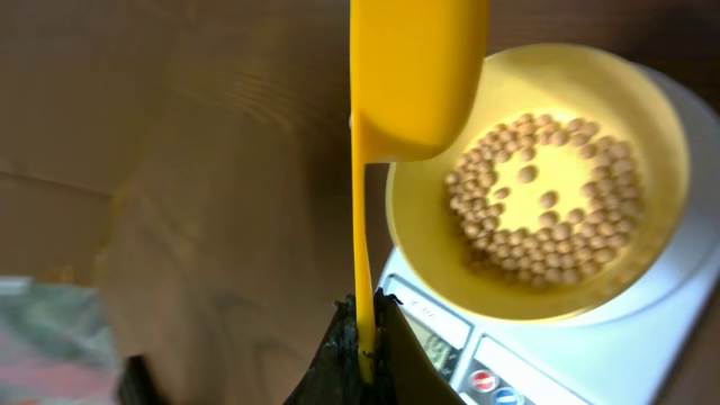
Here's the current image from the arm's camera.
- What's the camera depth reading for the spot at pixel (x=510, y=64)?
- approximately 6.5 in
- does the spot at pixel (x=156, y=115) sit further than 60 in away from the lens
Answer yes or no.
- no
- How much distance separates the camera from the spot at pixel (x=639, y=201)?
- approximately 6.1 in
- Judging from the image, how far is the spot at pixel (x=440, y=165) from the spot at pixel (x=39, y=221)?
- approximately 32.8 in
